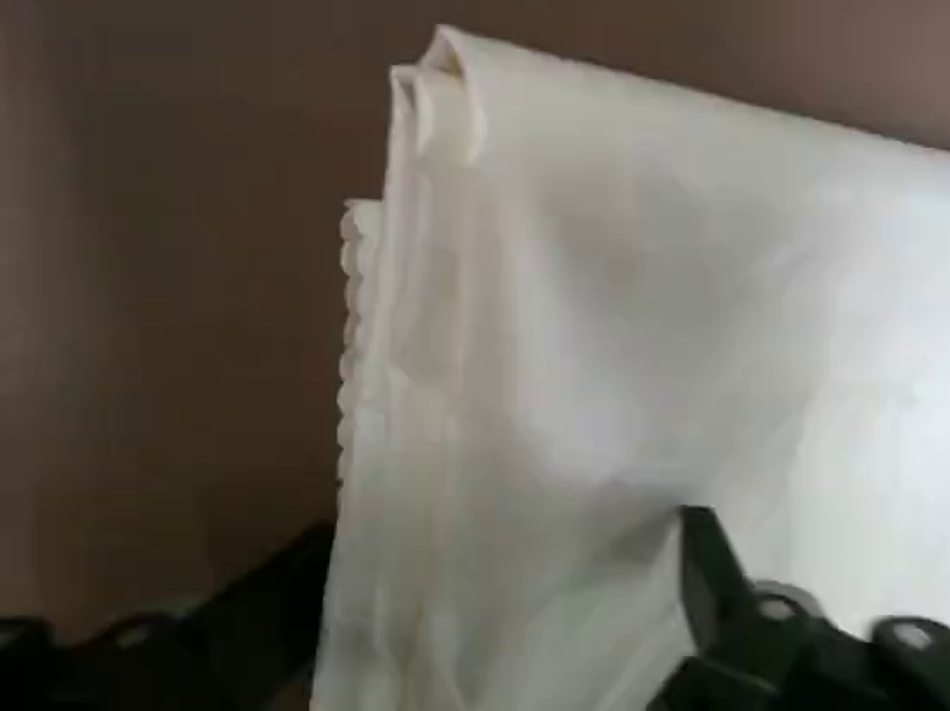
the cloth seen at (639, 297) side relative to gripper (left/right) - Right
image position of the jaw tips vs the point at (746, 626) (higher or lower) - Higher
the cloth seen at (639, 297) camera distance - 13 cm
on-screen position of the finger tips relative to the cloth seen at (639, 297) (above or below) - Below
